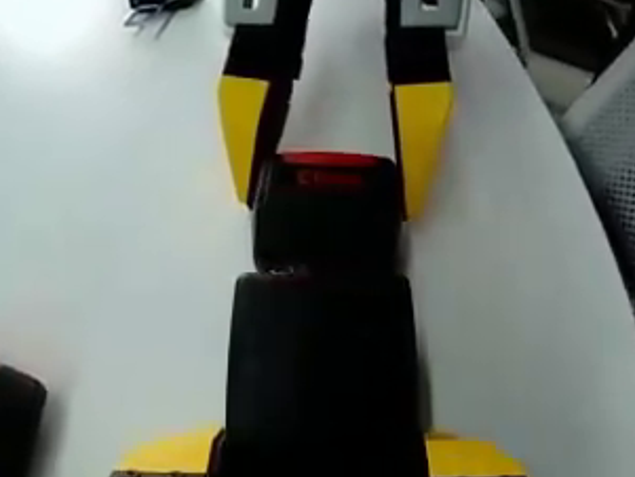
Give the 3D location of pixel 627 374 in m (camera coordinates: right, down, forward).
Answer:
(0.115, 0.052, 0.131)

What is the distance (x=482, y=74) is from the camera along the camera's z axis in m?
0.23

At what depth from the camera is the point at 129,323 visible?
14.3cm

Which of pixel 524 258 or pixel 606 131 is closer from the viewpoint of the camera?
pixel 524 258

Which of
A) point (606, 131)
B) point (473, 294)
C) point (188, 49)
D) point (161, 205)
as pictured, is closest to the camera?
point (473, 294)

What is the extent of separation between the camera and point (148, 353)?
0.450ft

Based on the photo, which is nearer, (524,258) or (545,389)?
(545,389)

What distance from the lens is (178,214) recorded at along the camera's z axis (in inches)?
6.70

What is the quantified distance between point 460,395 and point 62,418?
13.0cm

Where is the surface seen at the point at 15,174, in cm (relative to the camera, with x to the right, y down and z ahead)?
(-14.9, -3.1, 18.3)

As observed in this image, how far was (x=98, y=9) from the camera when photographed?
286 mm

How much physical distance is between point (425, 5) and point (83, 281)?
0.16m

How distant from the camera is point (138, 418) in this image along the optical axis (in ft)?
0.41

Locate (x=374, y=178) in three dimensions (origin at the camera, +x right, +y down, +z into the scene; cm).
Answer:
(1.9, -2.0, 14.4)

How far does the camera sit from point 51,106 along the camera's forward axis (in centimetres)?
21.3

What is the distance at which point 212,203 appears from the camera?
174 mm

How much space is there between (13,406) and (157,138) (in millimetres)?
135

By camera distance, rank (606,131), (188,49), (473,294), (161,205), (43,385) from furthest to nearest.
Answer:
1. (188,49)
2. (606,131)
3. (161,205)
4. (473,294)
5. (43,385)

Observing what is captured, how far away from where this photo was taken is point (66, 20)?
11.04 inches

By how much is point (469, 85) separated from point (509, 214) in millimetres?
90

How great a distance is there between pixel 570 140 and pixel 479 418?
0.17 meters

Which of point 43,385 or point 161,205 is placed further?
point 161,205

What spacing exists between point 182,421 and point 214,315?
37mm
